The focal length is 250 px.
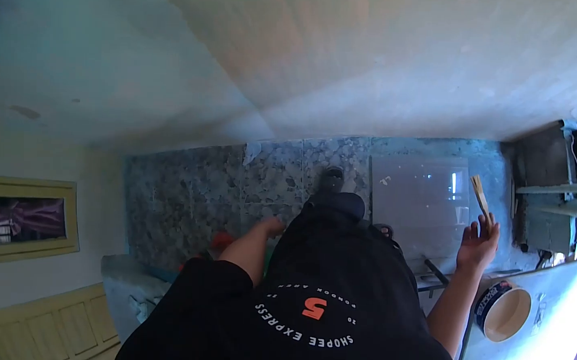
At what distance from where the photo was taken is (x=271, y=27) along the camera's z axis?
1.612 feet

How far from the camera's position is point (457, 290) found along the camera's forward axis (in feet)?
1.19

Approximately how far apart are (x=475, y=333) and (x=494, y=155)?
1187 mm

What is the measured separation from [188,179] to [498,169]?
7.025 ft

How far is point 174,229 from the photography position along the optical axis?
177.1cm

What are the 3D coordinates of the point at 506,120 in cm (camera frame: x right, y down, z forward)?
(103.9, -30.3, 82.8)

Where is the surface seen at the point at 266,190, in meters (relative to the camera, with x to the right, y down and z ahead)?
(-0.137, 0.067, 1.560)

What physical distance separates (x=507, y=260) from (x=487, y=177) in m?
0.58

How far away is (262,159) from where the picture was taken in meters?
1.57

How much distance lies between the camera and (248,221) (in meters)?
1.59

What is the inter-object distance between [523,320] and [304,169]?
1354mm

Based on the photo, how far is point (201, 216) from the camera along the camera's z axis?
5.510ft

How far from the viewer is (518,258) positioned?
1.05m

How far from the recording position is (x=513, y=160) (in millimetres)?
1129

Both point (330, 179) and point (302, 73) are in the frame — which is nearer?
point (302, 73)

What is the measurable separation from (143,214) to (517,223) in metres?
2.80

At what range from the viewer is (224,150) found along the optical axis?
64.95 inches

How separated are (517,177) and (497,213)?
0.30m

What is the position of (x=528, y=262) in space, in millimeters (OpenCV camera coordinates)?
(1585, 559, 1003)
